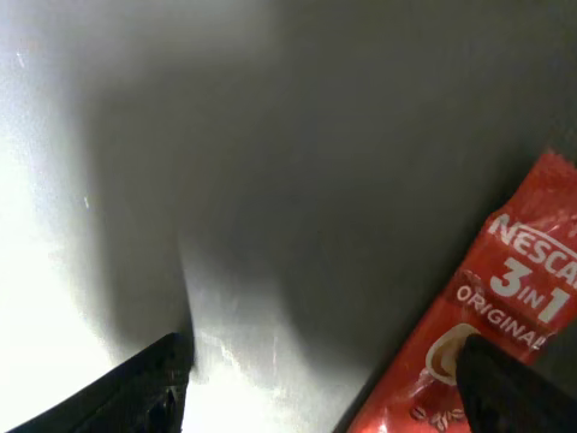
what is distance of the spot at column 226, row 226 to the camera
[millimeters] approximately 90mm
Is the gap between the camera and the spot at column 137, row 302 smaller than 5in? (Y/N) Y
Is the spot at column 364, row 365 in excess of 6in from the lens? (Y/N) N
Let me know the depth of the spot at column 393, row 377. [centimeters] approximately 9.1cm
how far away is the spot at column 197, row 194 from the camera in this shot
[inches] approximately 3.5in
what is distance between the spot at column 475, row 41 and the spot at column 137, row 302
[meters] approximately 0.095m
